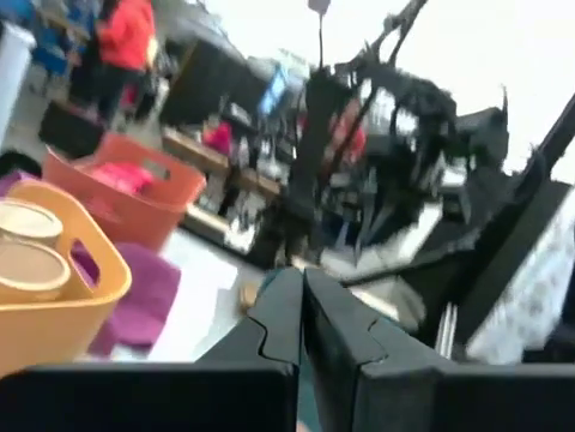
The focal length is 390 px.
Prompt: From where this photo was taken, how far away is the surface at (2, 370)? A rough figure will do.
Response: about 22 cm

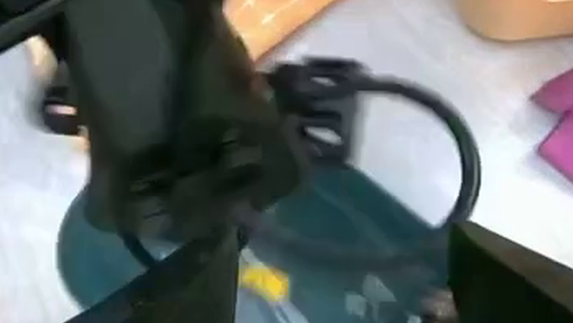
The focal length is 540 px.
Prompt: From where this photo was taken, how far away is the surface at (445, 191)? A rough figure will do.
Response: about 43 cm

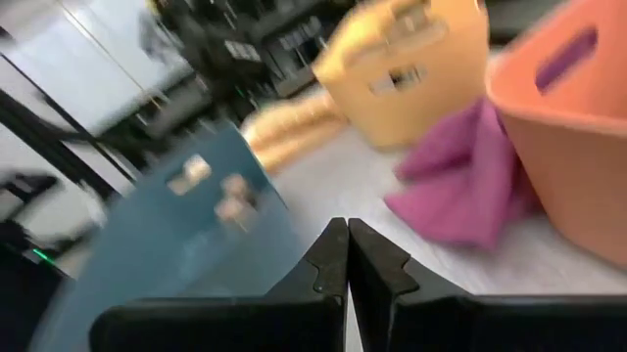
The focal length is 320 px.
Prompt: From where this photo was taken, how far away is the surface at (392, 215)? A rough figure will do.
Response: about 31 cm

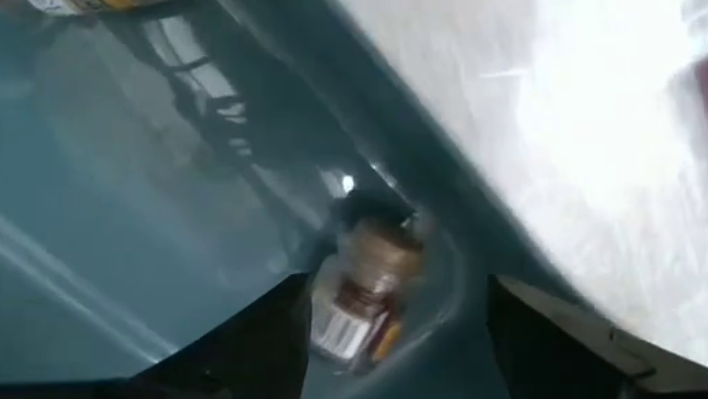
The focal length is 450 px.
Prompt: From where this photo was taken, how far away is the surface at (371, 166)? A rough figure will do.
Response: about 20 cm

